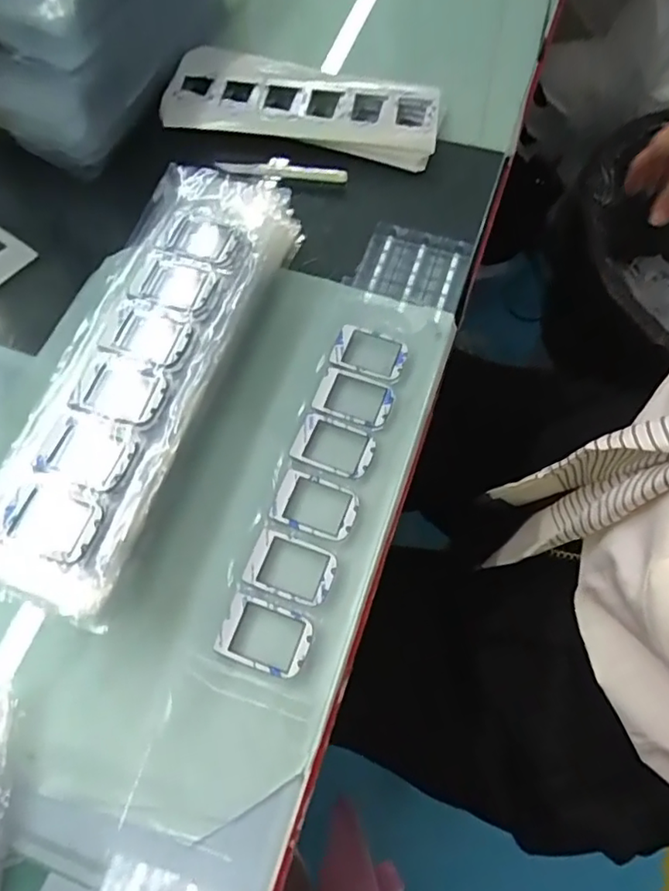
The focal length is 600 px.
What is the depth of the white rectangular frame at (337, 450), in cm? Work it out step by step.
Opposite edges: (297, 433), (371, 461)
Actual span ~ 5.2 cm
Span in pixels = sqrt((371 - 297)**2 + (461 - 433)**2) = 79 px
Depth = focal length * actual span / span in pixels = 600 * 5.2 / 79 = 39.5 cm
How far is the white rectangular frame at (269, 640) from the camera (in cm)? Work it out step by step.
Opposite edges: (223, 621), (307, 653)
Actual span ~ 5.1 cm
Span in pixels = sqrt((307 - 223)**2 + (653 - 621)**2) = 90 px
Depth = focal length * actual span / span in pixels = 600 * 5.1 / 90 = 34.0 cm
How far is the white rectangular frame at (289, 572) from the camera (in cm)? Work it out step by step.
Opposite edges: (250, 554), (331, 585)
Actual span ~ 5.1 cm
Span in pixels = sqrt((331 - 250)**2 + (585 - 554)**2) = 87 px
Depth = focal length * actual span / span in pixels = 600 * 5.1 / 87 = 35.2 cm
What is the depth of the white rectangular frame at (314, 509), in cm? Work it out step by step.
Opposite edges: (277, 492), (355, 521)
Actual span ~ 5.2 cm
Span in pixels = sqrt((355 - 277)**2 + (521 - 492)**2) = 83 px
Depth = focal length * actual span / span in pixels = 600 * 5.2 / 83 = 37.6 cm
